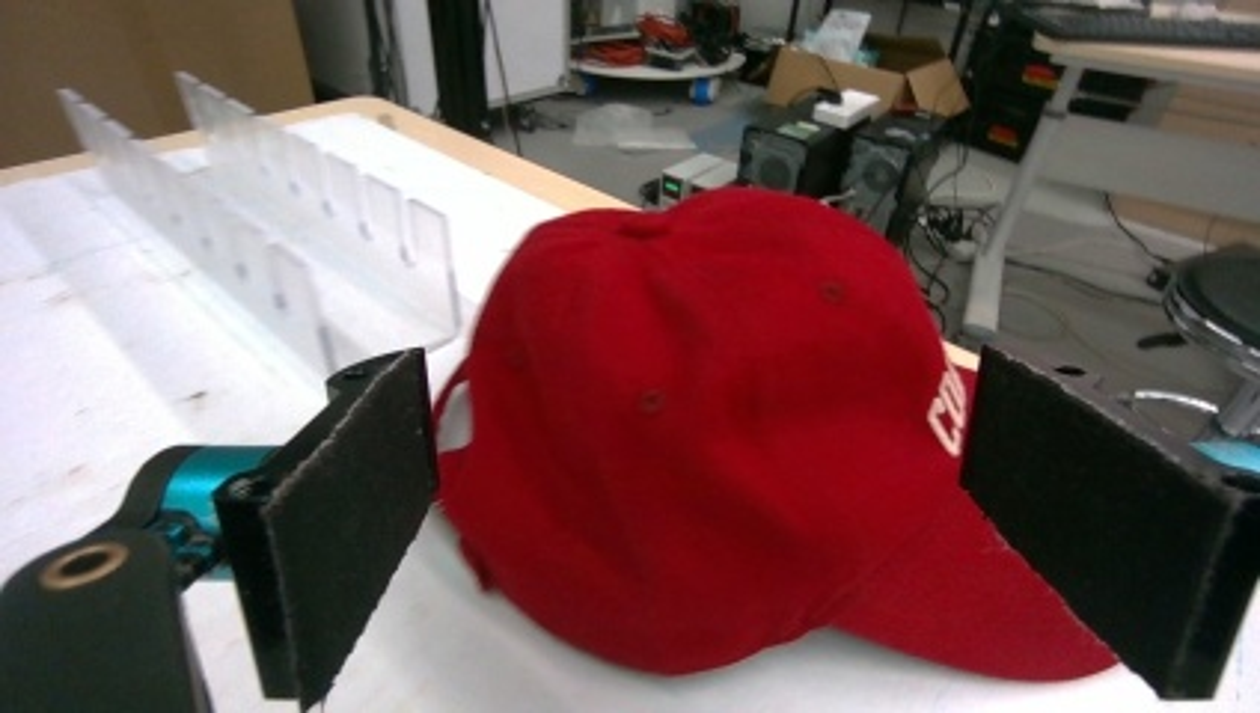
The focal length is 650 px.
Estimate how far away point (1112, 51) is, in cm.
102.0
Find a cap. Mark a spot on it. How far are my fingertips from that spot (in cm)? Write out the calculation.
Where the fingertips would meet: pixel (680, 393), depth ≈ 11.2 cm
Cap: pixel (714, 414), depth ≈ 16.8 cm
Ahead = object depth - fingertip depth = 16.8 - 11.2 = 5.6 cm
Right of the fingertips ≈ 1.3 cm
Down from the fingertips ≈ 0.9 cm
Total distance = sqrt(ahead^2 + right^2 + down^2) = sqrt(5.6^2 + 1.3^2 + 0.9^2) = 5.8 cm
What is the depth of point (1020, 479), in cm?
8.7
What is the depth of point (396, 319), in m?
0.33
